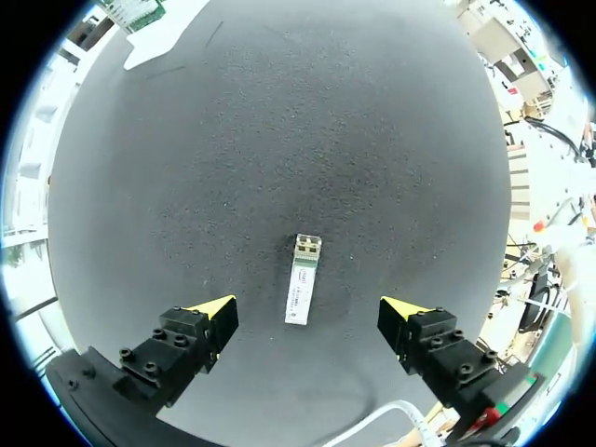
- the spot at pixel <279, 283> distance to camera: 11.3 centimeters
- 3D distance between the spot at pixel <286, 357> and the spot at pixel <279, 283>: 5.9 centimeters
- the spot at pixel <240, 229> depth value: 10.8 centimeters
